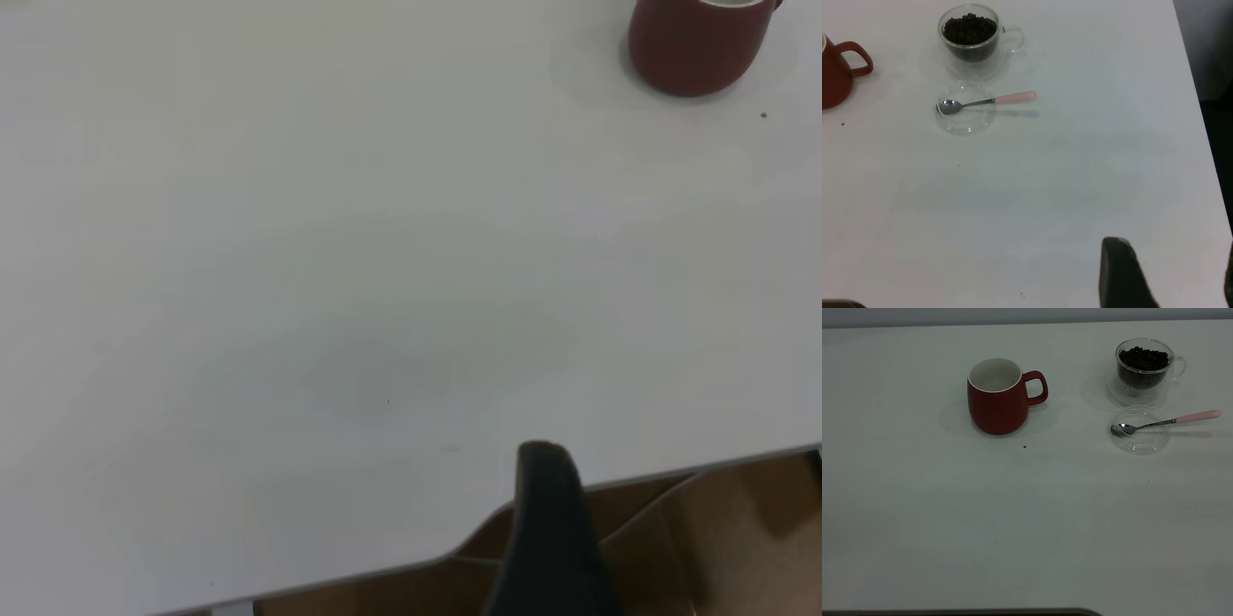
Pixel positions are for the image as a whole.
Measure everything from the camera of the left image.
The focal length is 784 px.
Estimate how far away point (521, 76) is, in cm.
60.0
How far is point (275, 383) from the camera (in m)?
0.487
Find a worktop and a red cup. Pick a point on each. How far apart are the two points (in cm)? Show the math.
Worktop: at (322, 284), depth ≈ 51.9 cm
Red cup: at (693, 45), depth ≈ 53.7 cm
Difference across the image ≈ 29.8 cm
Depth difference = 53.7 − 51.9 = 1.8 cm
Total distance = √(difference across the image² + depth difference²) = √(29.8² + 1.8²) = 29.9 cm
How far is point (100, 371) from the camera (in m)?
0.490
